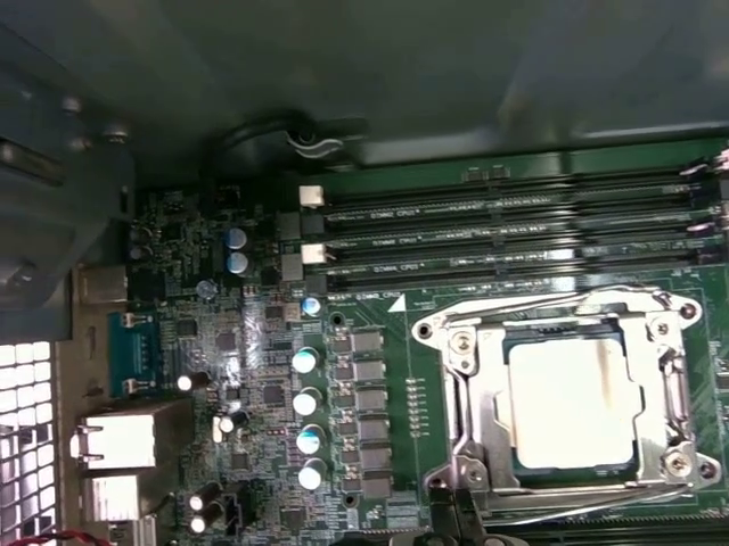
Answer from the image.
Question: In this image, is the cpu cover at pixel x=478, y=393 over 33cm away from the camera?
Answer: no

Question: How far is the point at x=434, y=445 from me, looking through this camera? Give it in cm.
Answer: Roughly 16.4cm.

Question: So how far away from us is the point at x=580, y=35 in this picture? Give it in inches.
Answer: Its depth is about 4.0in.

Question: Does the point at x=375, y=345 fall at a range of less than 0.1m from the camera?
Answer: no

